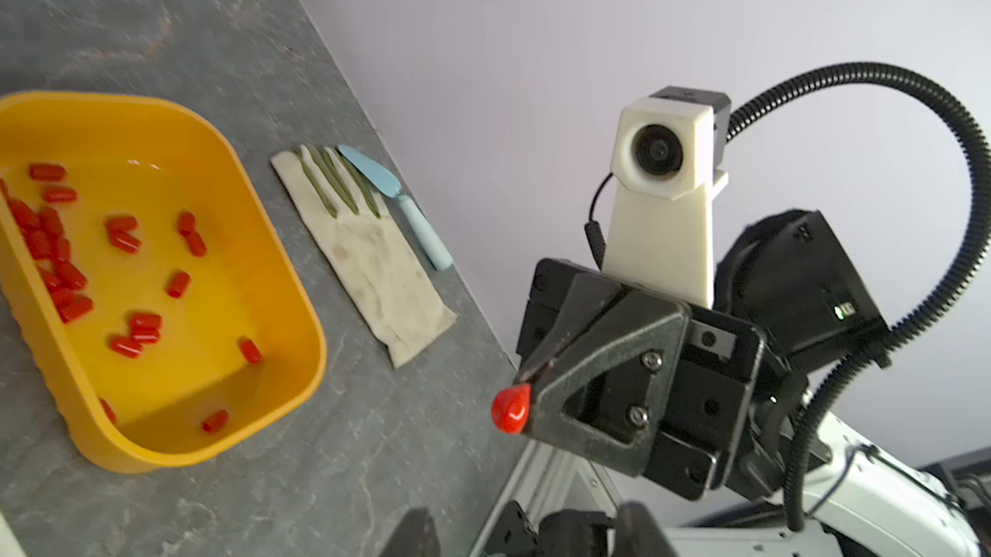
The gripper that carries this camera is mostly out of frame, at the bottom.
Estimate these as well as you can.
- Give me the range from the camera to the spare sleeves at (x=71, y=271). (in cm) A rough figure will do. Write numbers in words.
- thirty-five centimetres
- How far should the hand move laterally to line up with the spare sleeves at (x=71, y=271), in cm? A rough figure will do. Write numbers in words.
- left by thirty centimetres
